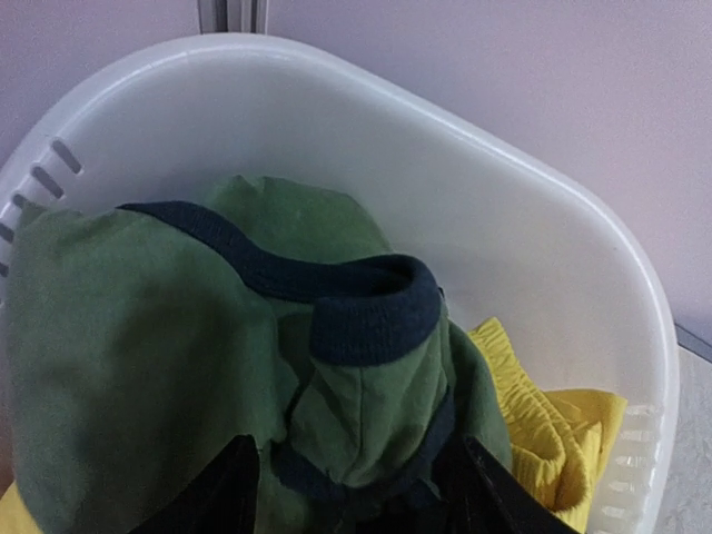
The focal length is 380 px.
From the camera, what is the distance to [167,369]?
10.1 cm

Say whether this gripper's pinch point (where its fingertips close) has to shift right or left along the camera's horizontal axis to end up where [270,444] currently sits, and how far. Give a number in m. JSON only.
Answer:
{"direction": "left", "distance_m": 0.027}

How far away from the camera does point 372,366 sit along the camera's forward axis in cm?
9.3

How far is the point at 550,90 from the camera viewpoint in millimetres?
179

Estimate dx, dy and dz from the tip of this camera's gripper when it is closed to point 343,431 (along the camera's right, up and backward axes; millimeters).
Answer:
(-3, 6, -5)

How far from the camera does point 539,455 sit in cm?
12.5

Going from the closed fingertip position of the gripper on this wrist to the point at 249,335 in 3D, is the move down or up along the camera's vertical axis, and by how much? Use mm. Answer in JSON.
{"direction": "up", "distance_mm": 29}

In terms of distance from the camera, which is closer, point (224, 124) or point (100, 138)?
point (100, 138)

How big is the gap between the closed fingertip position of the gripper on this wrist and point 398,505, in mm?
27

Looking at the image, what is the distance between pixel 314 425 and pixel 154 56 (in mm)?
144

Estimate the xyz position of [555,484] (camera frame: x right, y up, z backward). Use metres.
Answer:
(0.074, -0.082, -0.109)

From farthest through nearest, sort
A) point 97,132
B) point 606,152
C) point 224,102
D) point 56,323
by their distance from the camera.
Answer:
1. point 606,152
2. point 224,102
3. point 97,132
4. point 56,323

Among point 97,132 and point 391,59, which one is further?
point 391,59

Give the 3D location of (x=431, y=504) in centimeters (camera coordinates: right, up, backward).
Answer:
(2.4, -7.5, -9.8)

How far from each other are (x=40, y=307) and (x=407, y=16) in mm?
207

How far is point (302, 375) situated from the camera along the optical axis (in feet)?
0.388

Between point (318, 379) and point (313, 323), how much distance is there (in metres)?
0.018

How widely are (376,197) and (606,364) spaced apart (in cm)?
13.7

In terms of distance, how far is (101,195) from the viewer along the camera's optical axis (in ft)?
0.425

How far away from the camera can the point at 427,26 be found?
17.2 cm

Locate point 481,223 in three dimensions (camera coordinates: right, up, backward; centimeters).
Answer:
(5.8, 1.7, -16.5)

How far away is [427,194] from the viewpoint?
163 millimetres

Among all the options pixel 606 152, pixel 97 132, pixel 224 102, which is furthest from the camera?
pixel 606 152

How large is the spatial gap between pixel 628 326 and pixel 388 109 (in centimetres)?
14.2

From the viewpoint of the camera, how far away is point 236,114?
0.471 feet

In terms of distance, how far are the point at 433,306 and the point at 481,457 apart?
45mm
